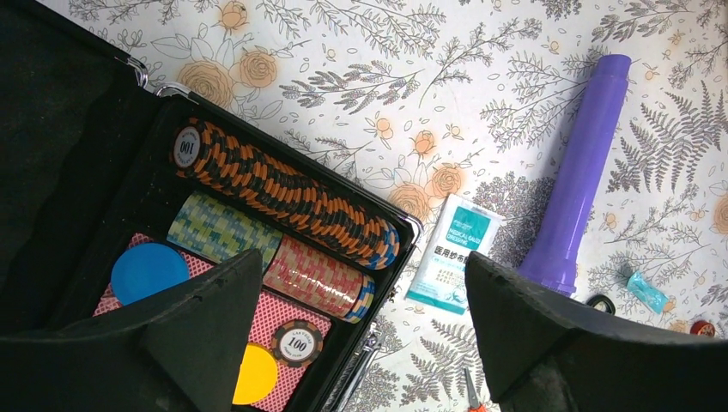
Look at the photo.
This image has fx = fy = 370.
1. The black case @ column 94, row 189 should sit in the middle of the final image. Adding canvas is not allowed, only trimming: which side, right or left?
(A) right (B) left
(A) right
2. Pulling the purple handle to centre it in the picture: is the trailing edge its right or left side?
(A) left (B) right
(B) right
